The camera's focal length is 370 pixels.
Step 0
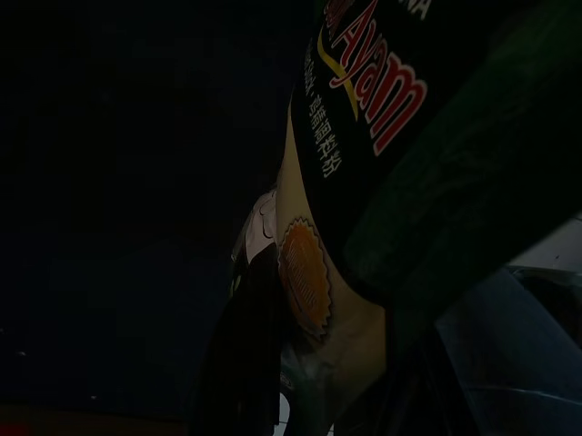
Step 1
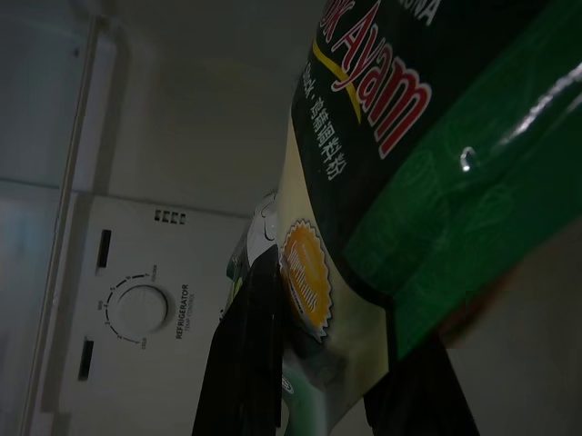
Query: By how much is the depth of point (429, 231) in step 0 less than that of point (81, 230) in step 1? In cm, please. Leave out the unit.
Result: 20.5
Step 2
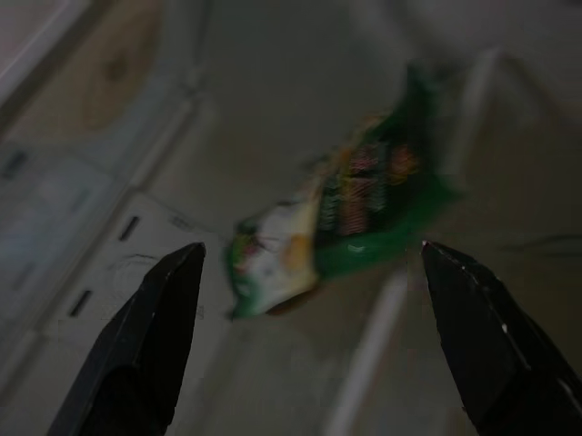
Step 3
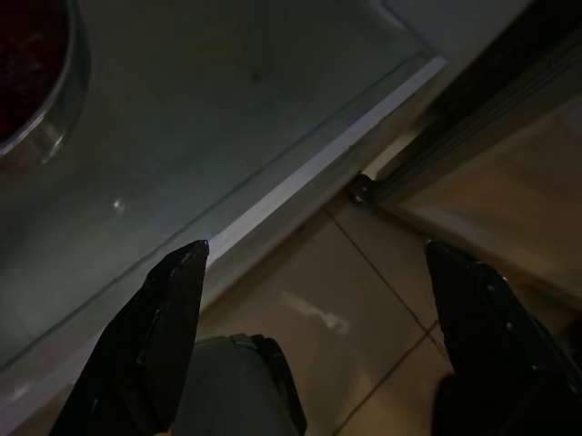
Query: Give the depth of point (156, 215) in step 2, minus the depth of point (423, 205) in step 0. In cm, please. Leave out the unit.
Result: 32.9
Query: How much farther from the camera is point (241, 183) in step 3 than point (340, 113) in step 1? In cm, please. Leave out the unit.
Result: 23.5
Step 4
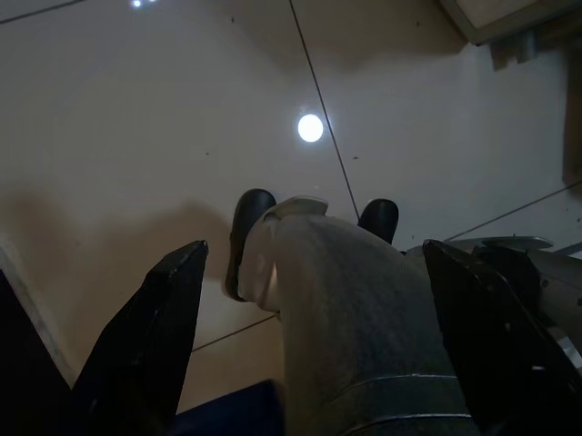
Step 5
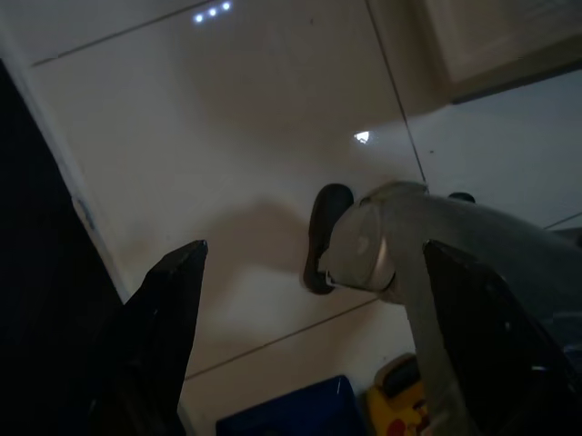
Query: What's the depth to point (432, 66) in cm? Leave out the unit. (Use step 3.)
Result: 32.3
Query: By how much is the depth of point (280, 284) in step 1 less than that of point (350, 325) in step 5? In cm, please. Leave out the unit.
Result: 58.8
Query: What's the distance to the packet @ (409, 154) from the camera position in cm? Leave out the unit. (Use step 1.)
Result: 6.0
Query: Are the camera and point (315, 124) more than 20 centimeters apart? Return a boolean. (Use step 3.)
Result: True
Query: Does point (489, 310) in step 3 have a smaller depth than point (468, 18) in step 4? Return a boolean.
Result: True
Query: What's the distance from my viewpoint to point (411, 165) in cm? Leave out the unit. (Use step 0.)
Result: 6.2
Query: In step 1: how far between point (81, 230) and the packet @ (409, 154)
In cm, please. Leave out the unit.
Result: 27.1
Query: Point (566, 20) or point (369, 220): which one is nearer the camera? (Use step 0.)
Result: point (566, 20)
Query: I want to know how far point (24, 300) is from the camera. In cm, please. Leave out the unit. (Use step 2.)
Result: 34.4
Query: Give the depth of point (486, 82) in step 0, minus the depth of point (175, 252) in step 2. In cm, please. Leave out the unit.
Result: -4.6
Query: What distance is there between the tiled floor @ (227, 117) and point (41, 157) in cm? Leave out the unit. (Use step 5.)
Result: 29.6
